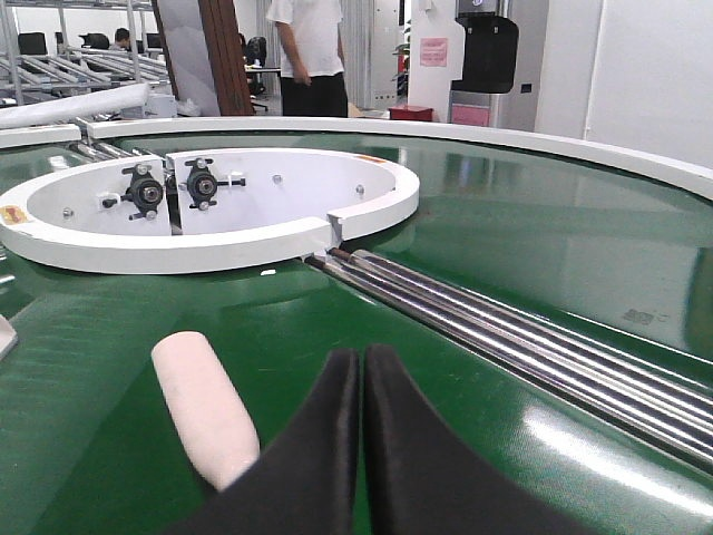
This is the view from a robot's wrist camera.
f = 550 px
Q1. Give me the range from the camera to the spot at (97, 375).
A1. Estimated at 17.6in.

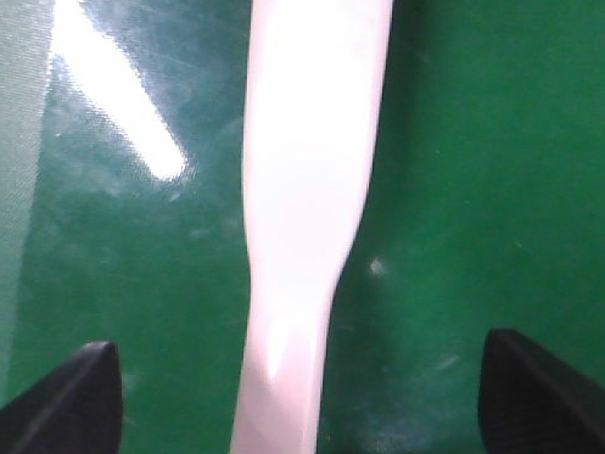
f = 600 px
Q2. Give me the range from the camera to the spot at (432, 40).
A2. Estimated at 9.0in.

